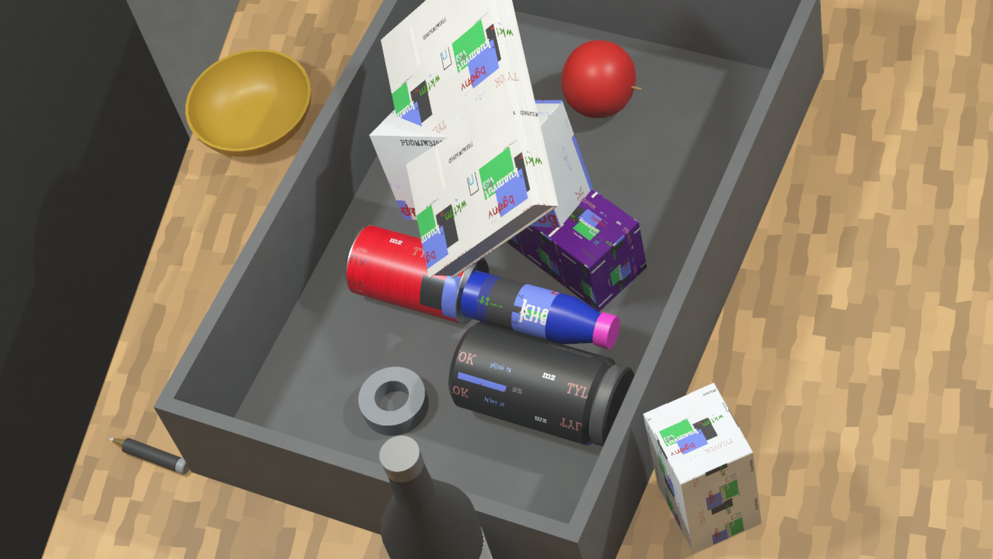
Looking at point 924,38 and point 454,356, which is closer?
point 454,356

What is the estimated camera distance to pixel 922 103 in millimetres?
2026

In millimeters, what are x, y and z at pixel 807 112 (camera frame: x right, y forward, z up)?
(301, 2041, 162)

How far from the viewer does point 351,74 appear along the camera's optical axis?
2001 mm

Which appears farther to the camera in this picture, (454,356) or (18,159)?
(18,159)

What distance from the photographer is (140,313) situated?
6.680 ft

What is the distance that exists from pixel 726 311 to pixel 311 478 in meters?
0.412

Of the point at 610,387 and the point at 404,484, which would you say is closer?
the point at 404,484

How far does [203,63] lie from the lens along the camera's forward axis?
11.314 feet

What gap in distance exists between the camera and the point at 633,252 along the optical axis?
1.932 meters

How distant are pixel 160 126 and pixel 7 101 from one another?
0.403 m

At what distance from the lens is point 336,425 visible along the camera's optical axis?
1927mm

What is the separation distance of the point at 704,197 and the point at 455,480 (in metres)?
0.369

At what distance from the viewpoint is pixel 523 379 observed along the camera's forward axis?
1.834 metres

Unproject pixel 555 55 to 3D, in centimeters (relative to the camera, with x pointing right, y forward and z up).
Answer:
(6.0, 212.7, 22.5)

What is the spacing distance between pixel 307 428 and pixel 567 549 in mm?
328

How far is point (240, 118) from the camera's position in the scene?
7.039 ft
